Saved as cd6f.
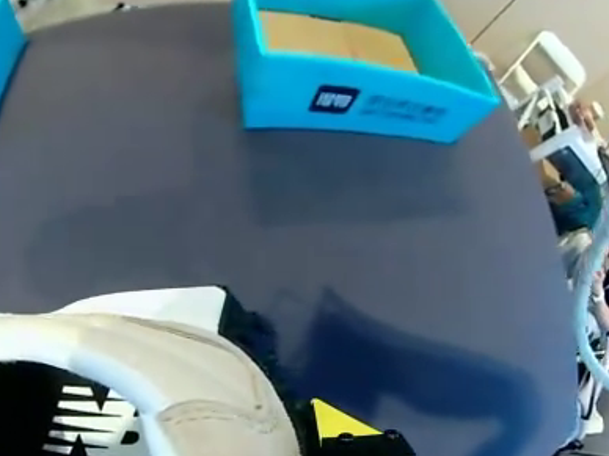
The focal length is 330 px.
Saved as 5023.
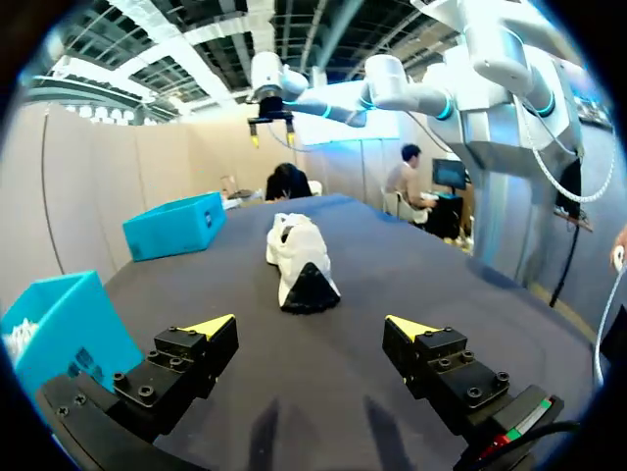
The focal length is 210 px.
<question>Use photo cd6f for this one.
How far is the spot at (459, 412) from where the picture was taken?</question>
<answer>Estimated at 392 mm.</answer>
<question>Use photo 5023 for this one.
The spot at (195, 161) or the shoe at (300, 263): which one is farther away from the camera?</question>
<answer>The farther one is the spot at (195, 161).</answer>
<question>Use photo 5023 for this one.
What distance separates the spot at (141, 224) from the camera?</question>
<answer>It's about 484 mm away.</answer>
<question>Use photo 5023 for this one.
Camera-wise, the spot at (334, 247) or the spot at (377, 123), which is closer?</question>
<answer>It's the spot at (334, 247).</answer>
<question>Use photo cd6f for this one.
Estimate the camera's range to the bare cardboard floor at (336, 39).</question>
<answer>Roughly 557 mm.</answer>
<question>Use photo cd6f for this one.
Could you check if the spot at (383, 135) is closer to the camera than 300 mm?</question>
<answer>No.</answer>
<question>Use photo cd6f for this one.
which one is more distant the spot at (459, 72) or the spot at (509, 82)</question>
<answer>I'd go with the spot at (509, 82).</answer>
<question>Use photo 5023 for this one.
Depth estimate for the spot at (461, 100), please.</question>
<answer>The camera is 386 mm from the spot at (461, 100).</answer>
